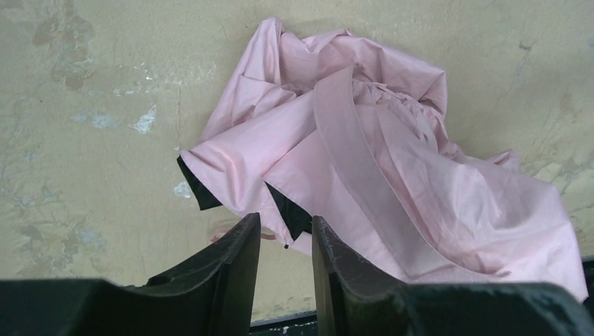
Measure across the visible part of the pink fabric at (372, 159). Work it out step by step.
Real size ≈ 24.5 cm
Opposite edges: (220, 100), (575, 238)
Apparent size = sqrt((575 - 220)^2 + (238 - 100)^2) = 381 px
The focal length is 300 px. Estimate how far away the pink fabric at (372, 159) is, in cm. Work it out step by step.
Distance = focal length * real size / apparent size = 300 * 24.5 / 381 = 19.3 cm
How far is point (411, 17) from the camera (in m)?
0.255
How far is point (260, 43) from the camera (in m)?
0.217
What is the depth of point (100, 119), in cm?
26.2
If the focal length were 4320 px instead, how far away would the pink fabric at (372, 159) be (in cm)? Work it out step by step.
Distance = focal length * real size / apparent size = 4320 * 24.5 / 381 = 277.8 cm
